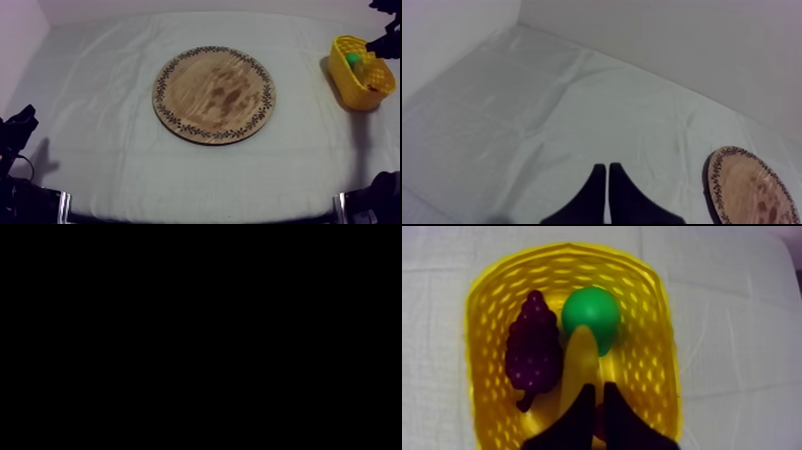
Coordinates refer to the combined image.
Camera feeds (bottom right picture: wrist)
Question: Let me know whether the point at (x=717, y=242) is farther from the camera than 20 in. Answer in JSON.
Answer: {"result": false}

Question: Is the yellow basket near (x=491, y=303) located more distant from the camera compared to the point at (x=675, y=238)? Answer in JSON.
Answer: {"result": false}

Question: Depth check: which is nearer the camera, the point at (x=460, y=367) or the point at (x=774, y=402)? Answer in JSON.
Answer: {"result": "point at (x=460, y=367)"}

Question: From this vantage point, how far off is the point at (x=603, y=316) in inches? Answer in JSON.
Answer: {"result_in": 9.5}

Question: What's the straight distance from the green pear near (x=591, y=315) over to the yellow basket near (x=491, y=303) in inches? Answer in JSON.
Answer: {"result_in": 4.0}

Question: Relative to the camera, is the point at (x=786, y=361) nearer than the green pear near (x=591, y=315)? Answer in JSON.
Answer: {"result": false}

